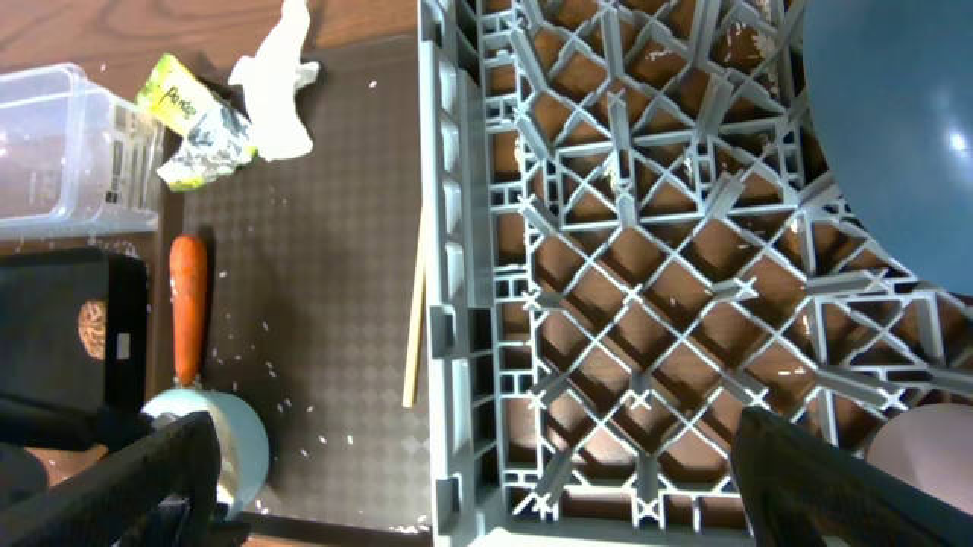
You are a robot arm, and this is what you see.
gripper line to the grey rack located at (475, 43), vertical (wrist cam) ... 0.07 meters up.
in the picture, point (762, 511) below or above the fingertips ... Below.
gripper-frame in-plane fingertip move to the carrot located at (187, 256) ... 0.26 meters left, 0.10 meters down.
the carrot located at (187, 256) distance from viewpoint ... 0.44 meters.
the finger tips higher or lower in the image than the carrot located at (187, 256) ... Lower.
